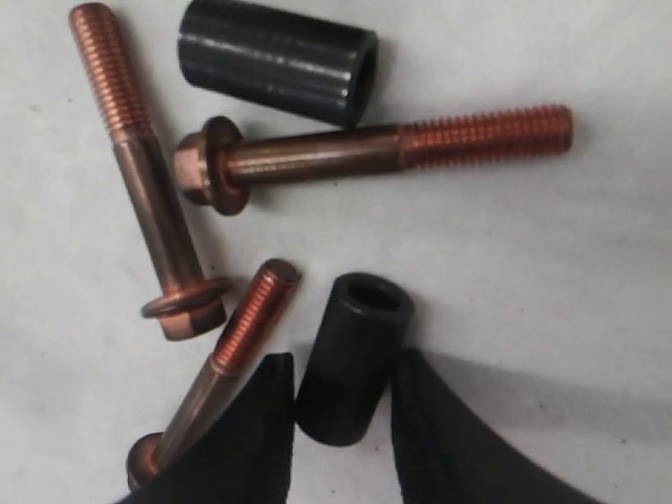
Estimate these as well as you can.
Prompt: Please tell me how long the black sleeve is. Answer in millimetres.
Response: Measured along its longest side, the black sleeve is about 36mm.

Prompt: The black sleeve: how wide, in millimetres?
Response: The black sleeve measures 18mm across.

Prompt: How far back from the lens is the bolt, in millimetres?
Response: The bolt appears at a camera distance of 115mm.

